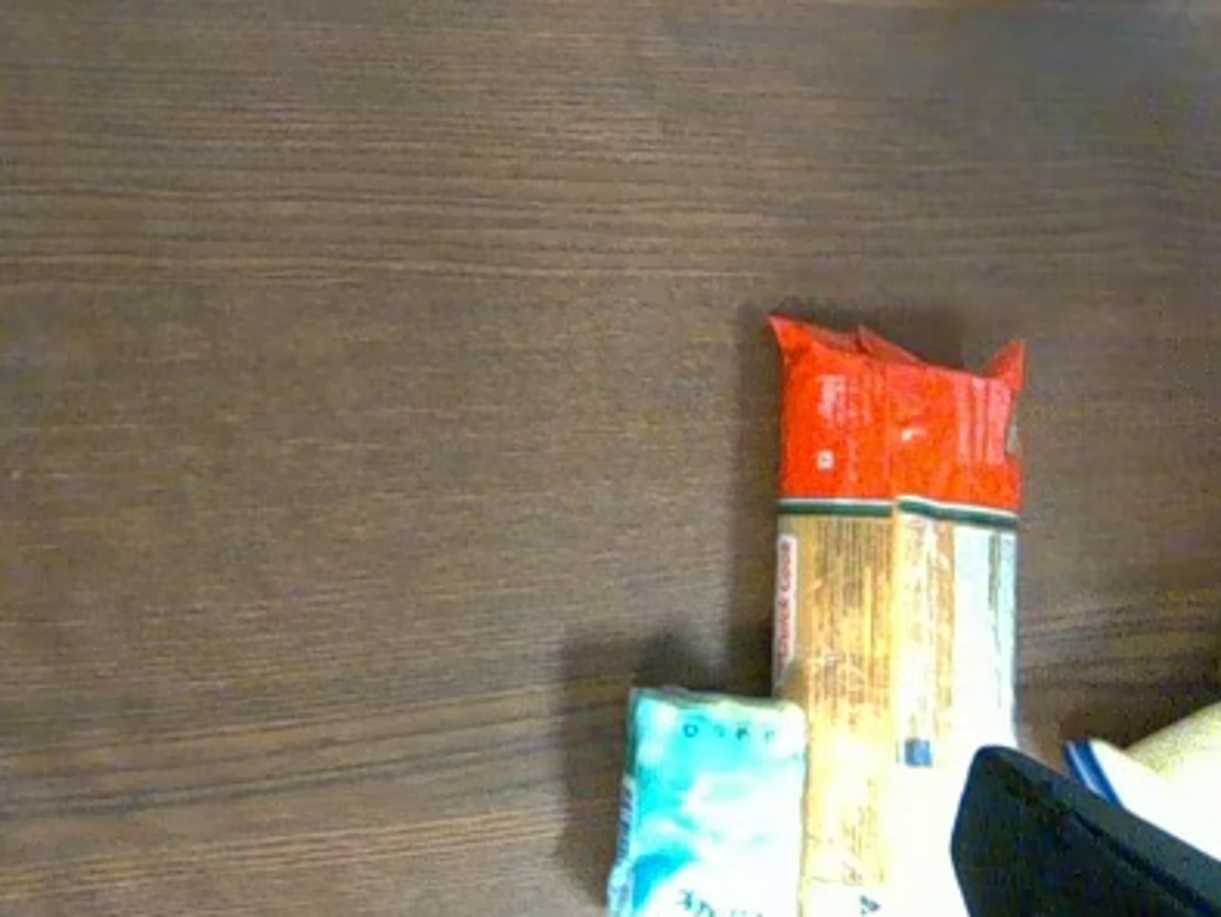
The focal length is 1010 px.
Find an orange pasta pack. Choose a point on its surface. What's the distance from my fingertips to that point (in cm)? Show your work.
Where the fingertips would meet: pixel (459, 811), depth ≈ 9.5 cm
Orange pasta pack: pixel (903, 453), depth ≈ 33.2 cm
Ahead = object depth − fingertip depth = 33.2 − 9.5 = 23.7 cm
Right of the fingertips ≈ 14.4 cm
Down from the fingertips ≈ -3.4 cm
Distance = √(ahead² + right² + down²) = √(23.7² + 14.4² + (-3.4)²) = 27.9 cm
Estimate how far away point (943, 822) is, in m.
0.316
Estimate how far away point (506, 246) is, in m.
0.353
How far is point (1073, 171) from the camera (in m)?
0.398
